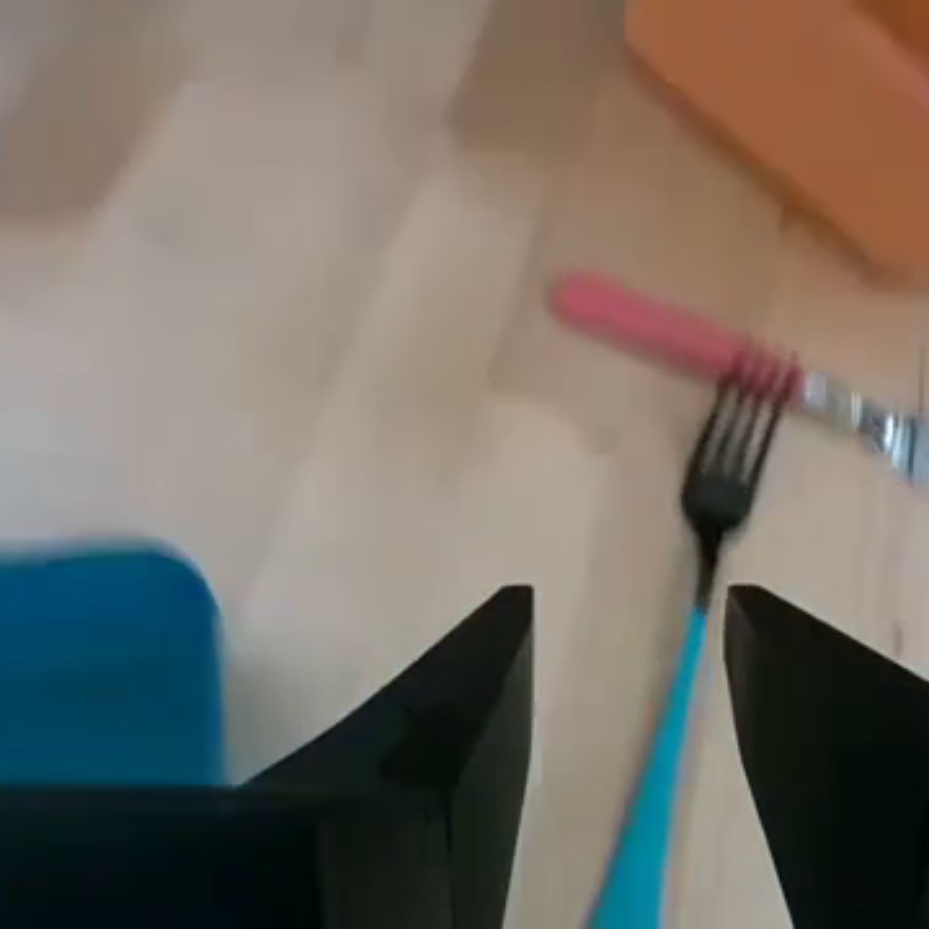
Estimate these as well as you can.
EE-frame delta to the blue handle at (630,894) = right by 0.012 m / down by 0.135 m / forward by 0.082 m
the blue-handled metal fork at (739,429) side relative to gripper (left/right) = right
the blue-handled metal fork at (739,429) distance along gripper axis = 0.190 m
